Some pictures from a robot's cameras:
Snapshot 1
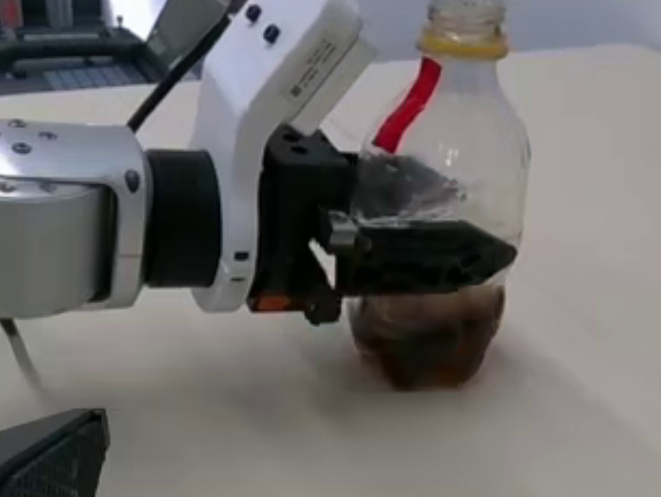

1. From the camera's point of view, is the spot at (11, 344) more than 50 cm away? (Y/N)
N
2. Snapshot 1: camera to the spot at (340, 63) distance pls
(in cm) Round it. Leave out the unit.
28
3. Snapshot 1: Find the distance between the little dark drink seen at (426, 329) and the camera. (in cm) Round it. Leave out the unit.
35
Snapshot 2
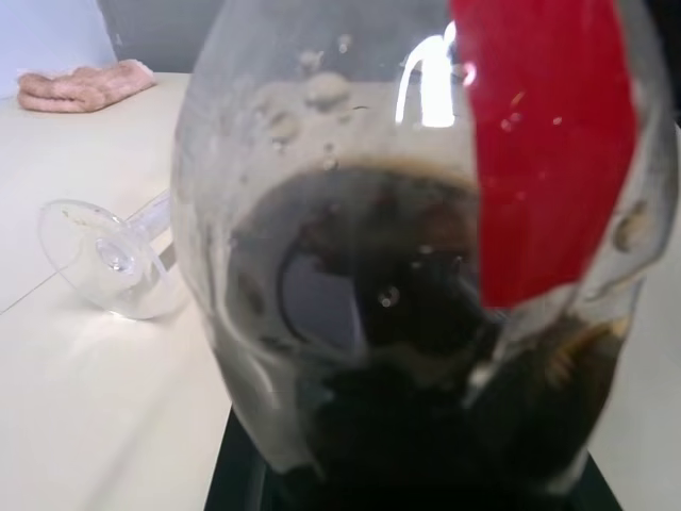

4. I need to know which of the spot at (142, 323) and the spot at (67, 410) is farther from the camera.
spot at (142, 323)
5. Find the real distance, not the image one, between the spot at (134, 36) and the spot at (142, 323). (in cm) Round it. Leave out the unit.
71
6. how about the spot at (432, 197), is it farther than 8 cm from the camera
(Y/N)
Y
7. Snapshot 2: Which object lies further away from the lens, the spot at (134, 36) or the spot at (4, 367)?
spot at (134, 36)
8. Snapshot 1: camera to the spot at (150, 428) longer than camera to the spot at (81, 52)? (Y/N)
N
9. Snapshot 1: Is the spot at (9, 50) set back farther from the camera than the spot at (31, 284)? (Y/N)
Y
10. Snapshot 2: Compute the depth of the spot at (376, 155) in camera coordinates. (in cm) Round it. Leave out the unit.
20
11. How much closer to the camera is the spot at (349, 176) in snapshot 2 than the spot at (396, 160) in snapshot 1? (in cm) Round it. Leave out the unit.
12
